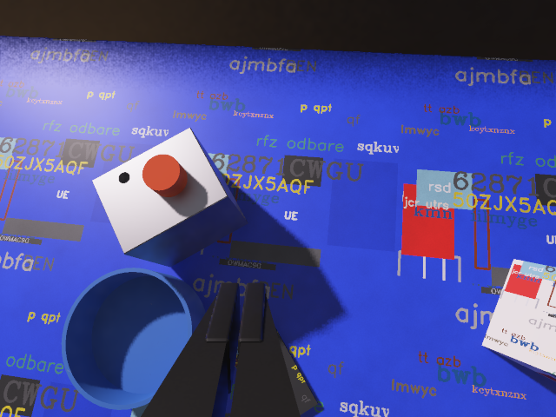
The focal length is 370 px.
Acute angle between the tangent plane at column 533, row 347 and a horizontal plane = 48 deg
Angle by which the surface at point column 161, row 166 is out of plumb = 90 deg
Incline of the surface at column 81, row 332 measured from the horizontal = 90 deg
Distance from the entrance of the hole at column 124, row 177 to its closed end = 0.8 centimetres
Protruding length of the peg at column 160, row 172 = 1.3 centimetres
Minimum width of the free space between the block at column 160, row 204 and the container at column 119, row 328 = 0.5 centimetres
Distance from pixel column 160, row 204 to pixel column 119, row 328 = 10.5 centimetres
